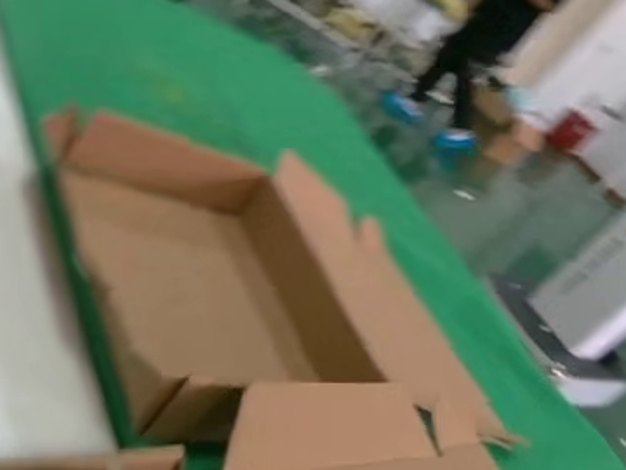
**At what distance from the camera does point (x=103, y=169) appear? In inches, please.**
20.6 in

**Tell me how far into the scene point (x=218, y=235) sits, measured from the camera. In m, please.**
0.582 m

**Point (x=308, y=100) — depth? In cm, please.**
102.9 cm

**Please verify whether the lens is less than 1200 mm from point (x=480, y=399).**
Yep

